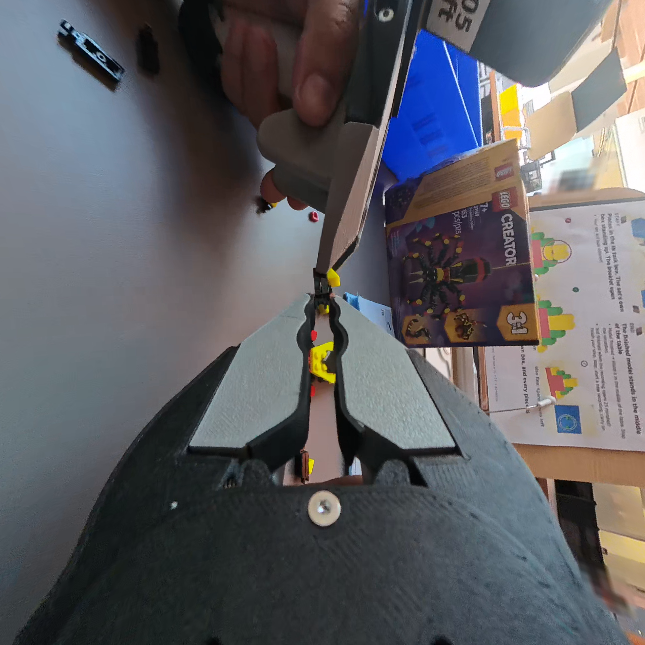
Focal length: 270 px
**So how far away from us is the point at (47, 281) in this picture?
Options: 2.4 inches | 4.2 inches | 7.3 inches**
4.2 inches

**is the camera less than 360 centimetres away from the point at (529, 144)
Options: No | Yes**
Yes

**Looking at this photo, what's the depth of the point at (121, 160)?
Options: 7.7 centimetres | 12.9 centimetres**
12.9 centimetres

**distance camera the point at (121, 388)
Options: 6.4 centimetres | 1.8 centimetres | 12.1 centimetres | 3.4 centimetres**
12.1 centimetres

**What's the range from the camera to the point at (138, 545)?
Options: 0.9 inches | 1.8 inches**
1.8 inches

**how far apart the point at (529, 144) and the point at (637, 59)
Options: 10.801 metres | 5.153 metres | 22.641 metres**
5.153 metres

